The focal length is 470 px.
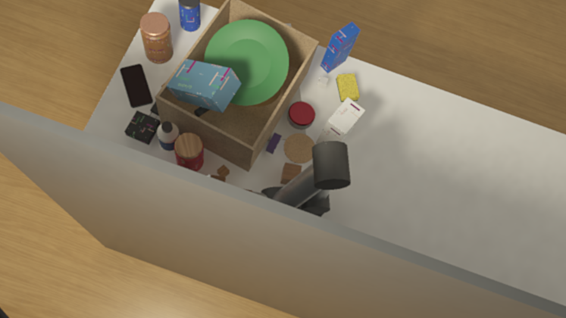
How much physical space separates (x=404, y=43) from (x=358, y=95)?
1.311m

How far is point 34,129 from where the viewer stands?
76.9 cm

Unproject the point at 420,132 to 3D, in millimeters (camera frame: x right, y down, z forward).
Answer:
(443, -86, 1528)

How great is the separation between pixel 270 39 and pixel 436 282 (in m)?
0.814

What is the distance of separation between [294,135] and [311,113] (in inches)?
3.33

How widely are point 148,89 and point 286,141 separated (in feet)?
1.478

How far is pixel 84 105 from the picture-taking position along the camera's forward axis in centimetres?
225.3

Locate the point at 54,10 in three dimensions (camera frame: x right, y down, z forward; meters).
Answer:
(-1.177, -0.769, 2.418)

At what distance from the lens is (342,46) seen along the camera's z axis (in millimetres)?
1430

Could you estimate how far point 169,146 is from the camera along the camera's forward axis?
133.4 centimetres

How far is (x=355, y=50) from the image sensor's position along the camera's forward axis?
2.599m

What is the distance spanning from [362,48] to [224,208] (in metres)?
1.985

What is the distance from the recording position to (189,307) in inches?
78.42

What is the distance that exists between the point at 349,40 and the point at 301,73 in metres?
0.185

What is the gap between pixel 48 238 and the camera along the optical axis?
2007 mm

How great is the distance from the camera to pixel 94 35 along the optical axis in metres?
2.399

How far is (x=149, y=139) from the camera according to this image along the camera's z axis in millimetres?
1360

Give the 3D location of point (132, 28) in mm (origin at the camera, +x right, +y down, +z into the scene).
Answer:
(-784, -680, 2445)
